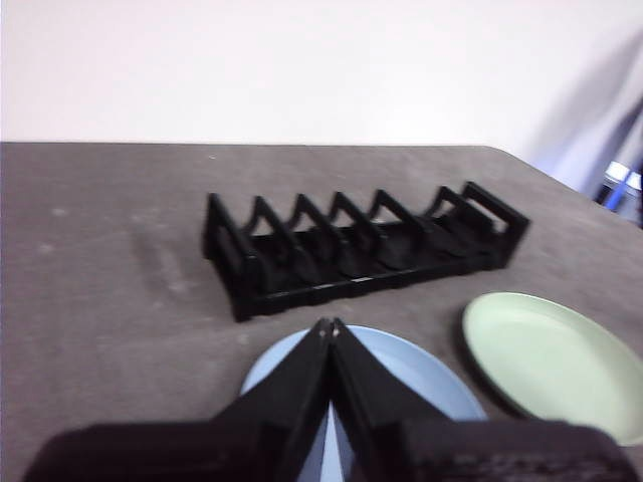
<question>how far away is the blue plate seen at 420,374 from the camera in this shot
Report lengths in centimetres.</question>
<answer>41.9 cm.</answer>
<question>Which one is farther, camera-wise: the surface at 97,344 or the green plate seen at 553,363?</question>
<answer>The green plate seen at 553,363.</answer>
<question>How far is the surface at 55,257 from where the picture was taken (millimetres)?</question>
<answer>456 mm.</answer>
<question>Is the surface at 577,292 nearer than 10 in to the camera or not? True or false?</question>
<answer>False.</answer>
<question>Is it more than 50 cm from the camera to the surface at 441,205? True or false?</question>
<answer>True.</answer>
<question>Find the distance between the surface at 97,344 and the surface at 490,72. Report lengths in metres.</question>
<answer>0.968 m.</answer>
